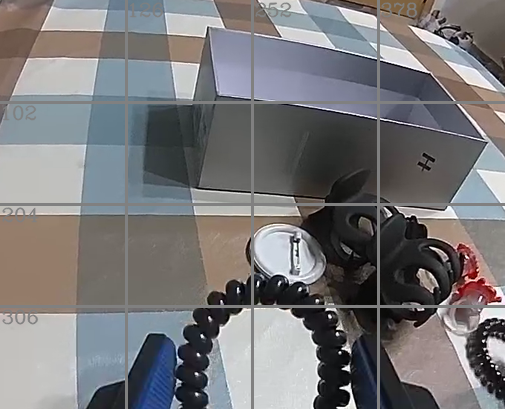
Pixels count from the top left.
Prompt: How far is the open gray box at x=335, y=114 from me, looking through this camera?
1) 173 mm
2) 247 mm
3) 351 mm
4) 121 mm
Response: 2)

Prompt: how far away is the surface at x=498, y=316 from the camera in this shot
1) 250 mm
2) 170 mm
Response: 1)

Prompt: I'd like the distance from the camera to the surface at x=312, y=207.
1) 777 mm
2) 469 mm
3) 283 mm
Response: 3)

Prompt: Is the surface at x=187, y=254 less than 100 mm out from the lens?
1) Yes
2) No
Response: 2)

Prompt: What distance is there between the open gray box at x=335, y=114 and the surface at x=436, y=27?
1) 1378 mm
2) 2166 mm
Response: 2)

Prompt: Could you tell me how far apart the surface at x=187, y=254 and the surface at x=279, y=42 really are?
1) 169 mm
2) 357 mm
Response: 1)

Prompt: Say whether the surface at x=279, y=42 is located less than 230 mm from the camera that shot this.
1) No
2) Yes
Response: 1)

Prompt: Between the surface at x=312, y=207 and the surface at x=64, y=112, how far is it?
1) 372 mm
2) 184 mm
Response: 2)

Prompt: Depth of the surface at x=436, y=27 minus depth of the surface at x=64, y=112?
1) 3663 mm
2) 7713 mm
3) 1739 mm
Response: 3)

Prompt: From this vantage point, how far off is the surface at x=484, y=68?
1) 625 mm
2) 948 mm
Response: 1)

